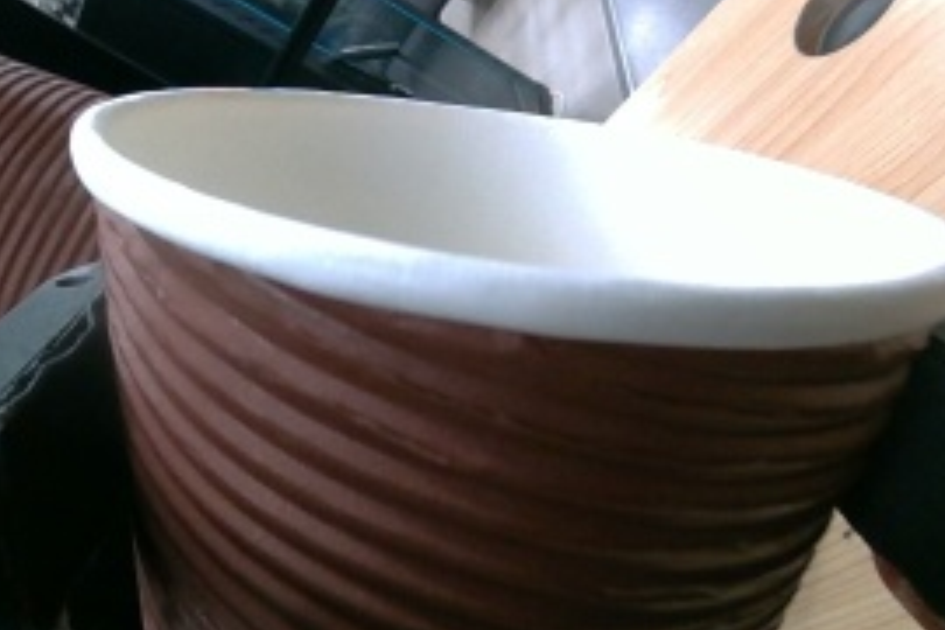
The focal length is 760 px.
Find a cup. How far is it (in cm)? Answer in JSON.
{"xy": [505, 411], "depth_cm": 4.9}
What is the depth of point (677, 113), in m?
0.394
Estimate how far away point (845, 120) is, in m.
0.288
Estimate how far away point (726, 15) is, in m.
0.394
